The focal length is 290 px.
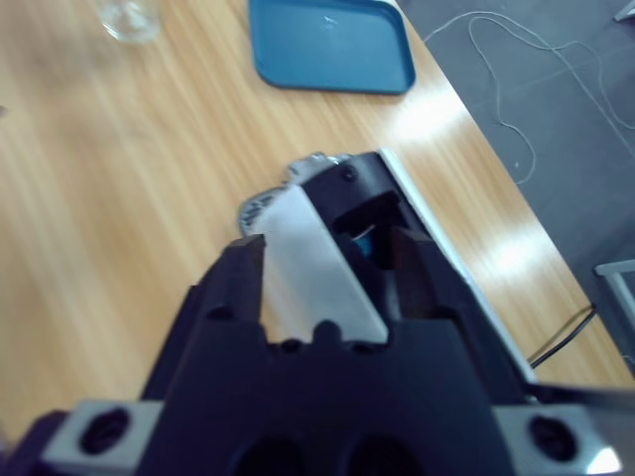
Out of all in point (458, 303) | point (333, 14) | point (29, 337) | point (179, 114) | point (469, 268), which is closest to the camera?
point (458, 303)

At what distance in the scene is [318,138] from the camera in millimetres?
398

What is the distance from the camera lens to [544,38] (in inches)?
72.81

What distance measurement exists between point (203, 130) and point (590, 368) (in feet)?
2.035

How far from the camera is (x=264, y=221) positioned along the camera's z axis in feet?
0.501

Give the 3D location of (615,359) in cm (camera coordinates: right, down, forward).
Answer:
(43.4, 16.1, 42.7)

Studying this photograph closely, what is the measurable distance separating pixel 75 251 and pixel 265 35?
36.6 centimetres

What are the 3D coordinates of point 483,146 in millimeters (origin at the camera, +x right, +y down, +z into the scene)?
(250, -167, 464)

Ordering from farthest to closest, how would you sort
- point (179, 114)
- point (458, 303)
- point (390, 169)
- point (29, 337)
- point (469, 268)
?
point (469, 268), point (179, 114), point (29, 337), point (390, 169), point (458, 303)

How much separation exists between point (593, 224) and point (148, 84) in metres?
2.059

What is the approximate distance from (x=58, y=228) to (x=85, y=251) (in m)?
0.038

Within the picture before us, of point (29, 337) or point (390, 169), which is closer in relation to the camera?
point (390, 169)

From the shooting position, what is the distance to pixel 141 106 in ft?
1.147

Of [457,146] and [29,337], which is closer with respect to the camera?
[29,337]

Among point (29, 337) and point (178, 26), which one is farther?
point (178, 26)

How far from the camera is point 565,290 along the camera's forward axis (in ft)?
1.430

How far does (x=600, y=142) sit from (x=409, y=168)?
6.937 feet

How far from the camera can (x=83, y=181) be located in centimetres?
31.7

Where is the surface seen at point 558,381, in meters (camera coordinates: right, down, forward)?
(0.318, 0.177, 0.397)

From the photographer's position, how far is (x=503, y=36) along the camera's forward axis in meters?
1.748

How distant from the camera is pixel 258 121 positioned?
0.382m

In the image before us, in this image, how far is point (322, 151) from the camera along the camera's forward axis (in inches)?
15.54

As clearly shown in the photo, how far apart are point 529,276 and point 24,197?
632 millimetres
